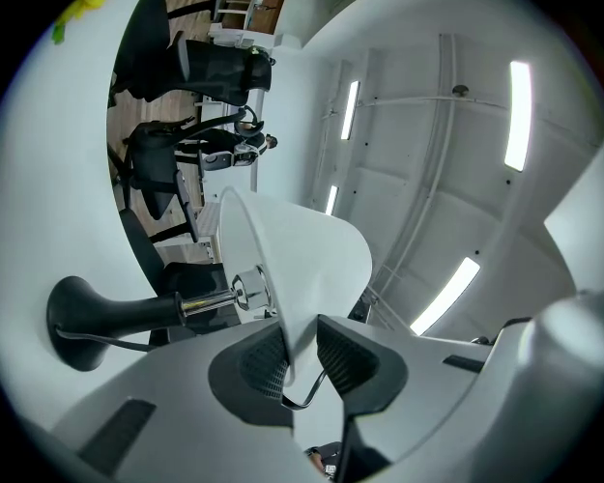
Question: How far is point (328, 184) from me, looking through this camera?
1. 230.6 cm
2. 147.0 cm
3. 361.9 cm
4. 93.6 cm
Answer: 3.

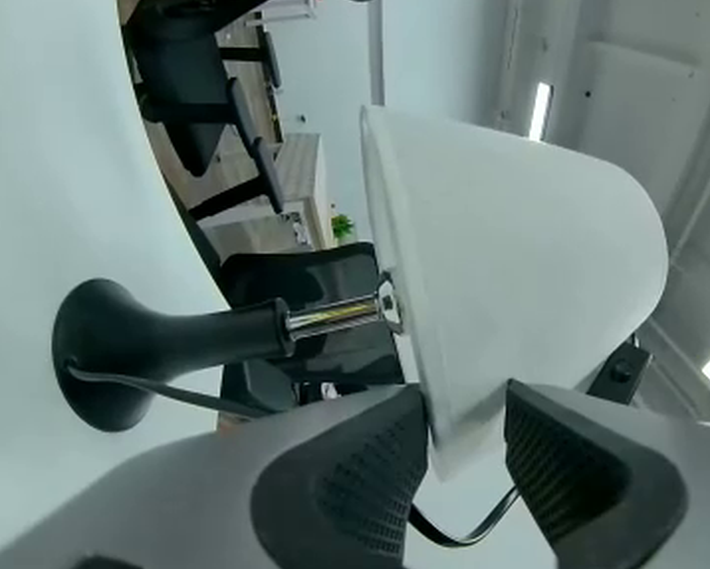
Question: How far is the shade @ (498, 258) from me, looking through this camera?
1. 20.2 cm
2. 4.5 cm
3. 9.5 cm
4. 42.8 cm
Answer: 3.

